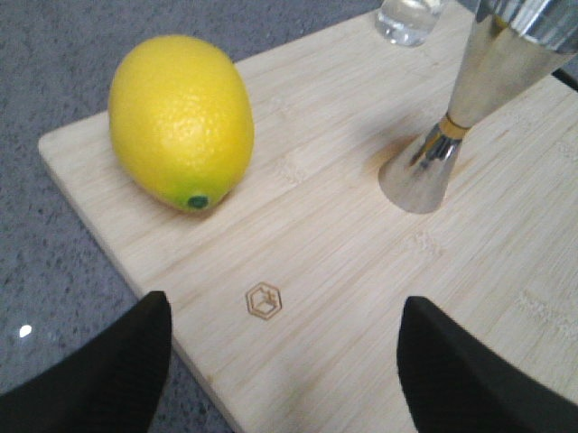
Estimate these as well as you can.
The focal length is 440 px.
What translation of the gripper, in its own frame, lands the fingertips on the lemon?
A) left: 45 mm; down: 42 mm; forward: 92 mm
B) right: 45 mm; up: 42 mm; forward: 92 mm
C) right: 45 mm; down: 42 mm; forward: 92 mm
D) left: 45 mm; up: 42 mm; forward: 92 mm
D
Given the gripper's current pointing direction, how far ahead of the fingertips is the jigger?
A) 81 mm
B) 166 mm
A
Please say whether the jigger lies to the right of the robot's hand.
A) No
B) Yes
B
